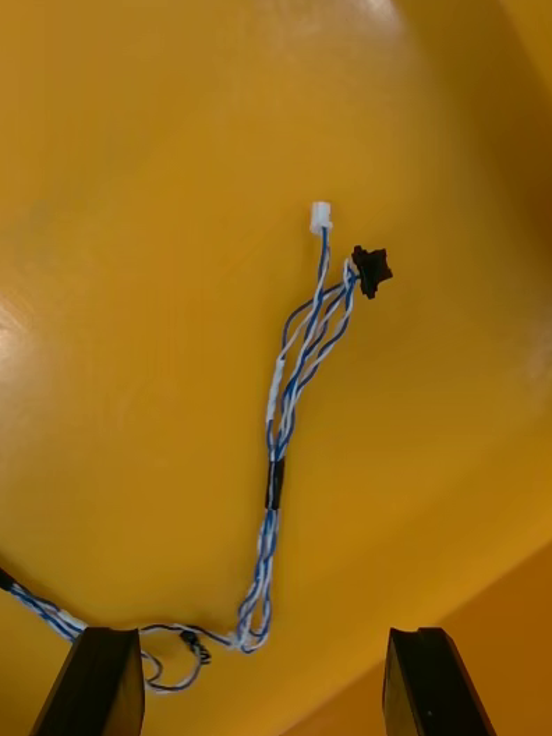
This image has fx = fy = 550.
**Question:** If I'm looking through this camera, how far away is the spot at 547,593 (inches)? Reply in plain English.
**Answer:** The depth of the spot at 547,593 is 7.8 in.

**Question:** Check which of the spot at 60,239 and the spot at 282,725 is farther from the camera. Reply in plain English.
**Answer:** In terms of distance to the camera, between the spot at 60,239 and the spot at 282,725 the larger belongs to the spot at 282,725.

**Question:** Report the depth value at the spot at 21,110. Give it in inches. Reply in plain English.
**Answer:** From the lens, the spot at 21,110 is about 5.9 in away.

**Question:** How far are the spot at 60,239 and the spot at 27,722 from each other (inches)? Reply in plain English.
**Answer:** The distance separating the spot at 60,239 and the spot at 27,722 is roughly 7.4 in.

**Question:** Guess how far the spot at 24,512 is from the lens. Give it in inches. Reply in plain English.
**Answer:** From where the picture was taken, the spot at 24,512 is about 7.2 in away.

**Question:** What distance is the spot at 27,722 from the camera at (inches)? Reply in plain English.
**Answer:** The z-distance from the camera to the spot at 27,722 is 8.2 in.

